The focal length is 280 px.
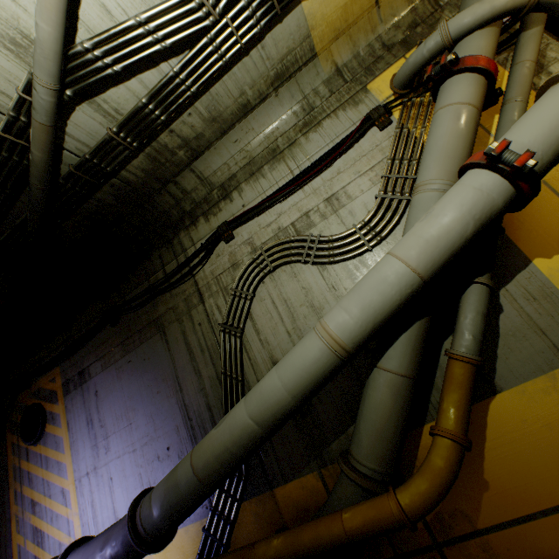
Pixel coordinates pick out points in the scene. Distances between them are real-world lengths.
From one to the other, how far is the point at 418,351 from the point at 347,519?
1.64m

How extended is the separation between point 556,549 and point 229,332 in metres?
4.22

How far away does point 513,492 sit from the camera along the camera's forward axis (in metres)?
2.82

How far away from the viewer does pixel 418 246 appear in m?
2.50

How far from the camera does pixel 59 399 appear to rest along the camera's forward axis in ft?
19.3

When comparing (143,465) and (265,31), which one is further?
(143,465)

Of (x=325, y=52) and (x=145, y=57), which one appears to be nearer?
(x=145, y=57)

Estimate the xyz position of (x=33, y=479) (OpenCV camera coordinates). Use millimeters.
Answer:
(-5024, 4078, 5711)

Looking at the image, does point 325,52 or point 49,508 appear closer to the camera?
point 325,52

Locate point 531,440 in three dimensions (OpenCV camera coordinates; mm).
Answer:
(2559, 1636, 2838)

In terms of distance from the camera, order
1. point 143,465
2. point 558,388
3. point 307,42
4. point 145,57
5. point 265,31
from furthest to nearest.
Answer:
1. point 143,465
2. point 307,42
3. point 265,31
4. point 145,57
5. point 558,388

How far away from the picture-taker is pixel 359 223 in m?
3.95

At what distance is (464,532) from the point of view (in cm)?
290

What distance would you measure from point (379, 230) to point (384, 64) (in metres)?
2.77

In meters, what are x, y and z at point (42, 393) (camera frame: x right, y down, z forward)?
(-5.22, 2.51, 6.16)

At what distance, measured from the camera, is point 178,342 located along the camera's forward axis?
193 inches

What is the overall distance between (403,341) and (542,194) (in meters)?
2.43

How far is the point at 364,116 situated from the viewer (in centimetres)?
421

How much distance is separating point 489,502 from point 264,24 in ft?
20.2

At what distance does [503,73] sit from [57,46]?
5.29 metres

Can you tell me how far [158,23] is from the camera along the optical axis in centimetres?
318

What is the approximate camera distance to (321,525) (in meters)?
2.52

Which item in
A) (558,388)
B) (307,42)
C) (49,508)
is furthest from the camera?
(49,508)
